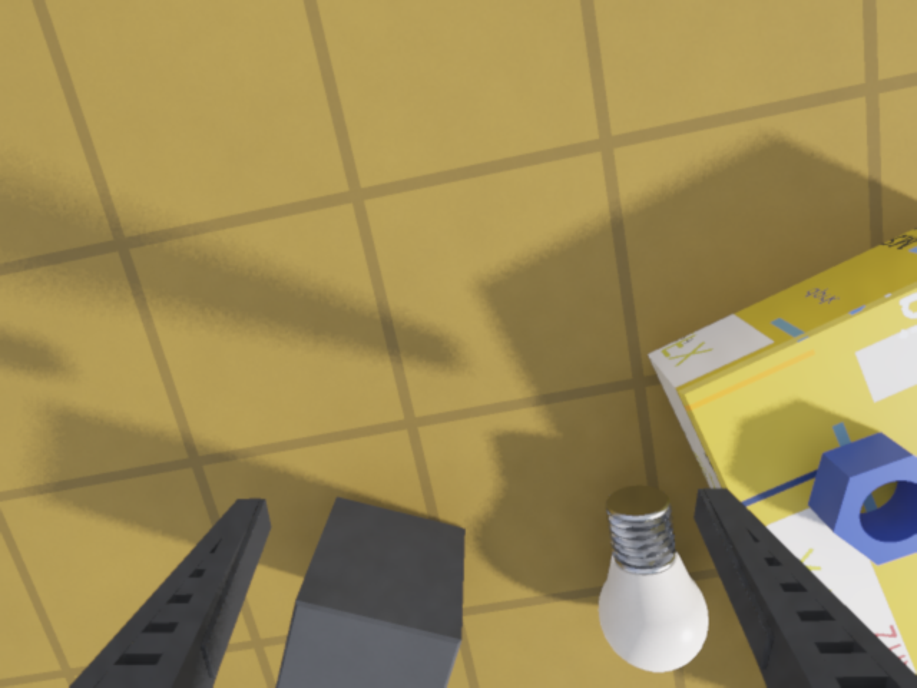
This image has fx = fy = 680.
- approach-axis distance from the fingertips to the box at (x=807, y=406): 0.3in
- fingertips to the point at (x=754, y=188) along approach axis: 1.6in
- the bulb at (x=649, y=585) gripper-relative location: right 1.4in, then down 1.0in, then forward 0.3in
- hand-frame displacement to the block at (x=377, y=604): left 0.8in, then down 0.7in, then back 0.2in
